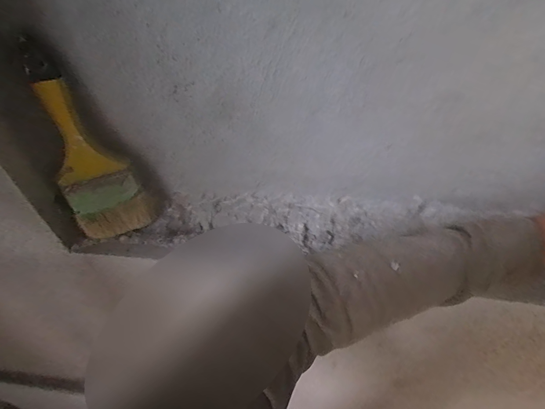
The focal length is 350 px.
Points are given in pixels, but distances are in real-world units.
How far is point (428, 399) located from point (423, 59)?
57.1cm

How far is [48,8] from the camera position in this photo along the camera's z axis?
0.274m

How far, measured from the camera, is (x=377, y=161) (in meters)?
0.360

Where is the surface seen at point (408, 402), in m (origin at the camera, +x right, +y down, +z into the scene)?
(0.248, 0.362, 0.631)

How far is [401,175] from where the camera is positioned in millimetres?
368

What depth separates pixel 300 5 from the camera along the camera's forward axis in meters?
0.260

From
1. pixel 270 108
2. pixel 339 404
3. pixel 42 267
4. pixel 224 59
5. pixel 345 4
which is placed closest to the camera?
pixel 345 4

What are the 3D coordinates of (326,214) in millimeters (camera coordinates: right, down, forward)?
(65, 12, 411)

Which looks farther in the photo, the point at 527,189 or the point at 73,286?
the point at 73,286

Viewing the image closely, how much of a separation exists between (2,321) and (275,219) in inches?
23.27

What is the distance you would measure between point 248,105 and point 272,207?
136mm

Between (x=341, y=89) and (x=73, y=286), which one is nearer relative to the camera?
(x=341, y=89)

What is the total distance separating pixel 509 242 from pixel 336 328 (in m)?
0.154

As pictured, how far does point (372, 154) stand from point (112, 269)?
0.326 meters

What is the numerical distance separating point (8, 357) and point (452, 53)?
3.417 feet

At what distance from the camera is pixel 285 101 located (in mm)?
319

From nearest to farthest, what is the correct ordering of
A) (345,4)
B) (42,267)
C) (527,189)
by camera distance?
(345,4) < (527,189) < (42,267)

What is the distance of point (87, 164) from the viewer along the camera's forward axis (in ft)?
1.171

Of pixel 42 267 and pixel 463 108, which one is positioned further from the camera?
pixel 42 267

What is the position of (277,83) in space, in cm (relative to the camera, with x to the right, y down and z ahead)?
(0.4, -10.7, 30.7)

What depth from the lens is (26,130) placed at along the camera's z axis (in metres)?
0.367

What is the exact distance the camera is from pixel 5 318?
2.083 ft

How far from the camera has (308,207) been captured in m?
0.416
